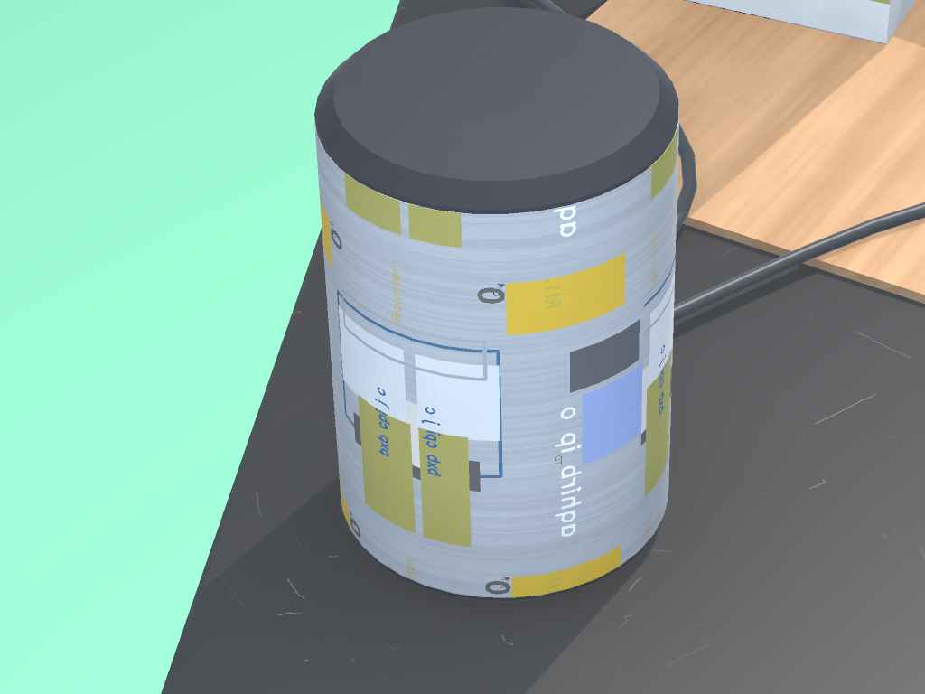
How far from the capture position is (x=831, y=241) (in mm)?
671

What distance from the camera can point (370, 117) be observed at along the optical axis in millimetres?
530

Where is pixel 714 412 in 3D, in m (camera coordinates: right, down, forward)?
(0.060, 0.015, 0.628)

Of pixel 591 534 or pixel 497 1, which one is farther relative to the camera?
pixel 497 1

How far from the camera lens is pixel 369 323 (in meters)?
0.54

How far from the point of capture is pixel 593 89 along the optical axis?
53.6 centimetres

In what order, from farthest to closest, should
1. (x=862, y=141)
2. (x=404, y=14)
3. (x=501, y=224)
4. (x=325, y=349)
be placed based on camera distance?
(x=404, y=14) > (x=862, y=141) > (x=325, y=349) > (x=501, y=224)

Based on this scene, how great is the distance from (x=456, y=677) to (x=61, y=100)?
136.7cm

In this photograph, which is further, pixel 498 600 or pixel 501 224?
pixel 498 600

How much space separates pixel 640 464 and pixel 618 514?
12mm

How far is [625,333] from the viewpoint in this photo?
541 mm

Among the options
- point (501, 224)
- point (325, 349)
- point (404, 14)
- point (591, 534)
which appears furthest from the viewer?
point (404, 14)

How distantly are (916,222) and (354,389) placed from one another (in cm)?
19.2

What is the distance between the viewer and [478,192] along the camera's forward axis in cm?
51.1

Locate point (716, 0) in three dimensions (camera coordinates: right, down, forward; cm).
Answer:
(7.4, -10.0, 76.9)

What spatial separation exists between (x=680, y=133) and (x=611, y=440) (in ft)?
0.58

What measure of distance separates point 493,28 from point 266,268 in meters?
1.16

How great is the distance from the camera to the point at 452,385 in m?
0.54

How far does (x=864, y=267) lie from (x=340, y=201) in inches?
7.35

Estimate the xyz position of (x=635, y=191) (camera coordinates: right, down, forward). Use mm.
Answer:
(34, -31, 521)

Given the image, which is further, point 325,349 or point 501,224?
point 325,349

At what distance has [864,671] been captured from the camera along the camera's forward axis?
1.831ft

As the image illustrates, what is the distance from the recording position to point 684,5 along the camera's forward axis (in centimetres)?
77.3
